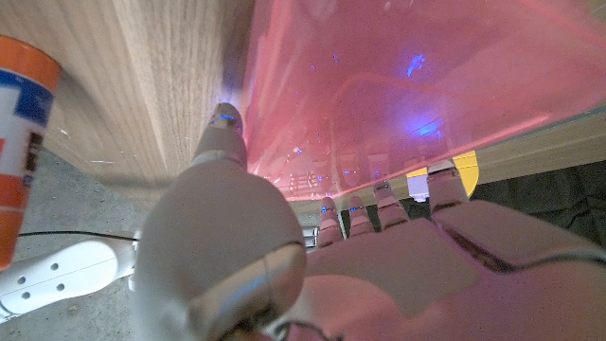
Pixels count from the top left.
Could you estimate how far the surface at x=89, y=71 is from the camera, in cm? 12.7
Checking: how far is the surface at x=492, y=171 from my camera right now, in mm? 382
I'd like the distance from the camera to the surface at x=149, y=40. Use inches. 4.3
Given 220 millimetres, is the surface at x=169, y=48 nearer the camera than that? yes
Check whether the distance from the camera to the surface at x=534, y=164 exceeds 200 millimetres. yes
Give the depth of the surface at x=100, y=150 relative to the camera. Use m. 0.235
